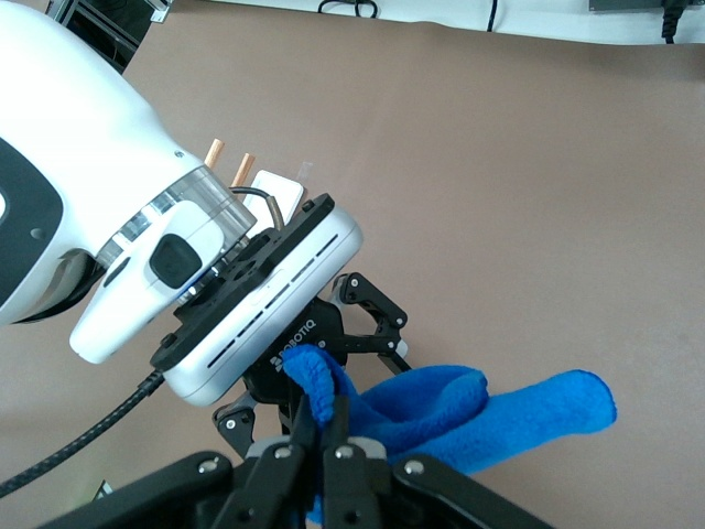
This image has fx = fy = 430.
Distance of pixel (602, 513) from camera < 0.2 meters? Answer: No.
what is distance between pixel (689, 72) and pixel (310, 250) Answer: Roughly 0.530 meters.
Estimate the distance from the camera to pixel (598, 129). Answer: Roughly 0.512 meters.
